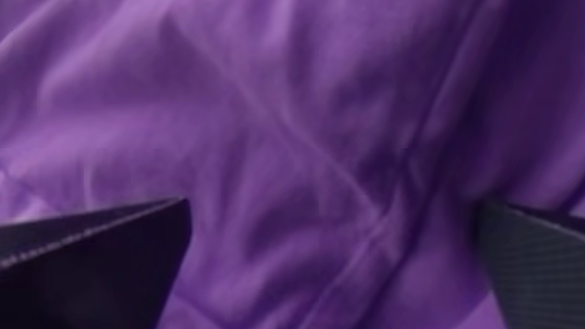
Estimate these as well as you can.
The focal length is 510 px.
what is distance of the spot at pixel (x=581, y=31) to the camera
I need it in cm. 9.1cm
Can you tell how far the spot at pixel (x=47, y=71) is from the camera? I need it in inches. 5.8in
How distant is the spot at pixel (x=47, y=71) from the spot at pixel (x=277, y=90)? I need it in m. 0.086m
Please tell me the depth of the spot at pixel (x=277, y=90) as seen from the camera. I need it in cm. 10.6cm
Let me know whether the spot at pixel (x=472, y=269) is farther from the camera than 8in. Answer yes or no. no
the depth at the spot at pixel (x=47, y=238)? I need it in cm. 6.6cm
